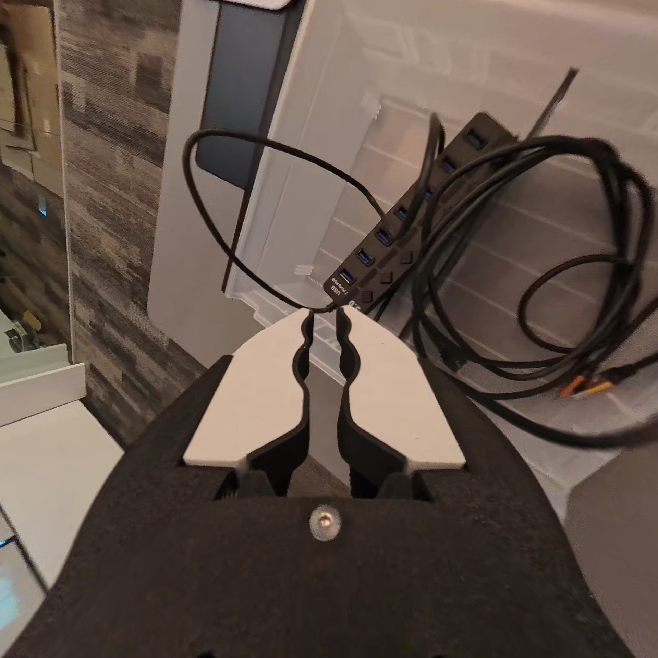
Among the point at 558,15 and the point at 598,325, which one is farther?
the point at 598,325

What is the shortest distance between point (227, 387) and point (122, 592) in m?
0.046

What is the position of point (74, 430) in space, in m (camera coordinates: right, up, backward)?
(-2.194, -0.874, -2.383)

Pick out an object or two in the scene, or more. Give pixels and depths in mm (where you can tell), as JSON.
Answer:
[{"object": "black multi-port USB hub", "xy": [374, 267], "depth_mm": 231}, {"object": "bin among loose black cables", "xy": [534, 249]}]

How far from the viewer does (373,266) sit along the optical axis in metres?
0.231

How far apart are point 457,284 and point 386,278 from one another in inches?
2.64

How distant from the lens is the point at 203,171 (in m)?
0.356

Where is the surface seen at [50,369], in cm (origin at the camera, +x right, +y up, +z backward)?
(-260.8, -38.0, -258.3)

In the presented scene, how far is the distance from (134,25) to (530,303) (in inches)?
82.86

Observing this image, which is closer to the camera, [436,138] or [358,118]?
[436,138]

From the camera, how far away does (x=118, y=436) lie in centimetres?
250.9

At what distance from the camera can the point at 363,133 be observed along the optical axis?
25.1 cm

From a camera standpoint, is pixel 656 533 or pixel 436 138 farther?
pixel 656 533

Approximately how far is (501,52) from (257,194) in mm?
160

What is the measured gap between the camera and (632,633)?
0.236m

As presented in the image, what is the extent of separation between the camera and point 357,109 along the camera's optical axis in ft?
0.751

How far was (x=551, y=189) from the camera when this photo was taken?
200mm

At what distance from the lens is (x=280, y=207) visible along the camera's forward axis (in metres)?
0.222
